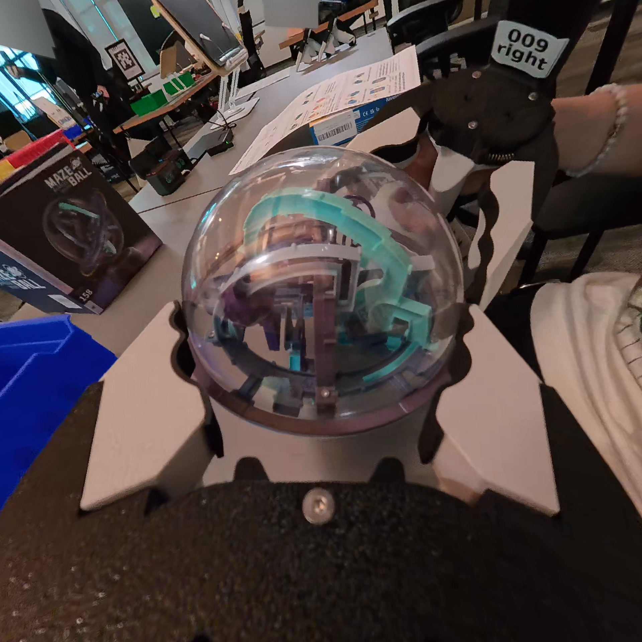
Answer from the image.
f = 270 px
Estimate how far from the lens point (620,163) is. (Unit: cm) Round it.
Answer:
25
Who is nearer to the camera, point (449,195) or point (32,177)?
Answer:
point (449,195)
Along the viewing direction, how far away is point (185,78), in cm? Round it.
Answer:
287
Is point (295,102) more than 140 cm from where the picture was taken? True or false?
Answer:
false
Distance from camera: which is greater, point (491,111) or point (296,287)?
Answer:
point (491,111)
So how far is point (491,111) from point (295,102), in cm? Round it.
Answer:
68
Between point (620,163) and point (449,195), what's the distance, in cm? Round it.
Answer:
19
